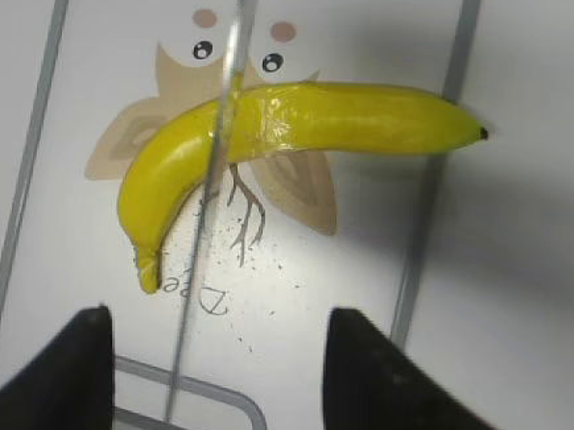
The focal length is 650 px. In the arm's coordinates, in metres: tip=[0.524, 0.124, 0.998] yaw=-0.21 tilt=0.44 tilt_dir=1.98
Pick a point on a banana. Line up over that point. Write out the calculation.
Banana: at (305, 115)
Going straight down, the gripper lands at: (322, 247)
Gap right in the image ≈ -0.007 m
Gap up in the image ≈ 0.065 m
Image right, in the arm's axes = (cos(yaw), sin(yaw)) = (cos(-0.21), sin(-0.21)) = (0.978, -0.208)
Image up, in the arm's axes = (-sin(yaw), cos(yaw)) = (0.208, 0.978)
Move = gap right · image right + gap up · image up = -0.007 · (0.978, -0.208) + 0.065 · (0.208, 0.978) = (0.007, 0.065) m
Goal = tip + move = (0.524, 0.124) + (0.007, 0.065) = (0.531, 0.189) m
Length of the move = √(0.007² + 0.065²) = 0.065 m
Lined up before moving (within 0.02 m)? 0.065 ≥ 0.02, so no
